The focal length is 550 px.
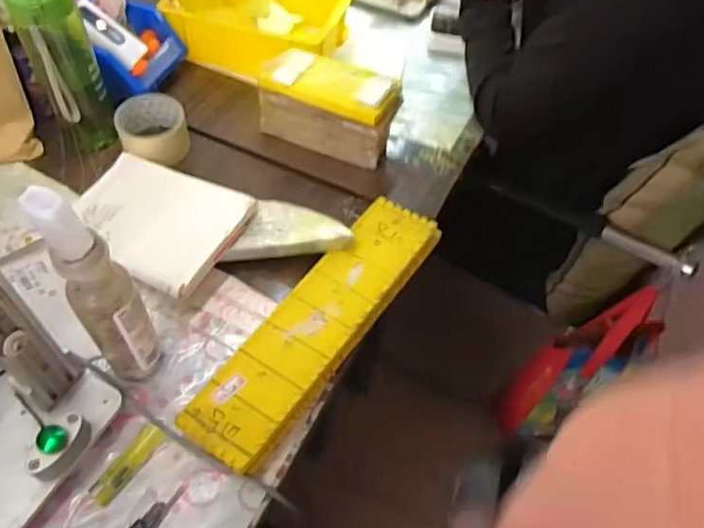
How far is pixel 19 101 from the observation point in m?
0.672

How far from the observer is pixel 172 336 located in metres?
0.554

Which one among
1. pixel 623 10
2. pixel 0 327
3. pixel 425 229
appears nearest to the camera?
pixel 0 327

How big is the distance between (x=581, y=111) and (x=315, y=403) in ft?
1.836

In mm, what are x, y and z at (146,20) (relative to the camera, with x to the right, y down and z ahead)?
(-287, -334, 774)

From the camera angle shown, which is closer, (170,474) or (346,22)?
(170,474)

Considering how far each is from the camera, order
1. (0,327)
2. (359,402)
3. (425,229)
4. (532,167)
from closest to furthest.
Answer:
(0,327), (425,229), (532,167), (359,402)

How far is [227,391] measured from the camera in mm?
501

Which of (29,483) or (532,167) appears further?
(532,167)

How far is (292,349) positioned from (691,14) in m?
0.612

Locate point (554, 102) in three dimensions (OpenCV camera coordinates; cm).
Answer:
(28.1, -22.2, 80.2)

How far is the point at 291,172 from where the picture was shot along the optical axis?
2.443 feet

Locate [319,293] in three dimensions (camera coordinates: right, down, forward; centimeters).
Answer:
(-3.6, 3.2, 56.8)

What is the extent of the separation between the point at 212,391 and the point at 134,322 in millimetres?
98

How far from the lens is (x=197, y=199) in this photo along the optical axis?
63.0cm

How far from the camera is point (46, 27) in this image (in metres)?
0.598

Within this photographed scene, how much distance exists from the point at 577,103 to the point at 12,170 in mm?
751

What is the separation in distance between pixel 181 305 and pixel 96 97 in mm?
292

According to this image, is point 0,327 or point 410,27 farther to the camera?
point 410,27

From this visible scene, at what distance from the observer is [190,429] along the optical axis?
478 millimetres

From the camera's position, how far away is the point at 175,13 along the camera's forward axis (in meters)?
0.784

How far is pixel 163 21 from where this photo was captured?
78.3cm
